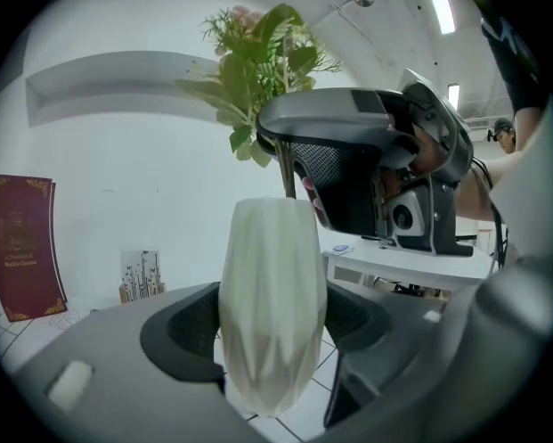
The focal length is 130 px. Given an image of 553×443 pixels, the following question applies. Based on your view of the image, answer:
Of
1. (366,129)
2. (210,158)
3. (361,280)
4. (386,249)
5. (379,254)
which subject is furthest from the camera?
(361,280)

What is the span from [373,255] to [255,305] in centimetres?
84.5

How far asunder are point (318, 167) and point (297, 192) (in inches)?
22.86

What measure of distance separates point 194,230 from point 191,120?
403 mm

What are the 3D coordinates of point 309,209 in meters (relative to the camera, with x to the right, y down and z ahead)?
(0.018, -0.006, 0.072)

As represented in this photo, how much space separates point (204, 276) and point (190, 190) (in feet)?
0.989

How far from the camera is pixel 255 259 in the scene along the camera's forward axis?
6.4cm

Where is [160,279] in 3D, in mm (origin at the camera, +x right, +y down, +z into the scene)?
(-246, 125, 220)

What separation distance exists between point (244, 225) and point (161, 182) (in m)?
0.457

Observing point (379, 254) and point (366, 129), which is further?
point (379, 254)

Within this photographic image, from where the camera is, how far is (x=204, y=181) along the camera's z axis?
41.7cm

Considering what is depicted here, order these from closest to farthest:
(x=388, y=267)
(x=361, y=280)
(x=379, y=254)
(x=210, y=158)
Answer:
(x=210, y=158), (x=388, y=267), (x=379, y=254), (x=361, y=280)

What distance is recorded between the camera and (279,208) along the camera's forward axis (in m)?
0.066

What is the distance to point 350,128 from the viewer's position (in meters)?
0.058

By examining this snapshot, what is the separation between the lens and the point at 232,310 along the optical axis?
63 millimetres

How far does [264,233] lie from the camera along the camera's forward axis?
6.5cm

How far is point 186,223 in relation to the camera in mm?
389

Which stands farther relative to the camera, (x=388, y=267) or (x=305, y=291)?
(x=388, y=267)

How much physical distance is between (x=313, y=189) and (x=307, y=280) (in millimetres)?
74

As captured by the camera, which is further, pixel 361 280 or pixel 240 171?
pixel 361 280

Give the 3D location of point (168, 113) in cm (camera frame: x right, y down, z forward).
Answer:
(-38.5, -38.6, 31.8)

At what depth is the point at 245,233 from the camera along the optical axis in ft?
0.220

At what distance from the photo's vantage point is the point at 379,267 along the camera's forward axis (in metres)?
0.526
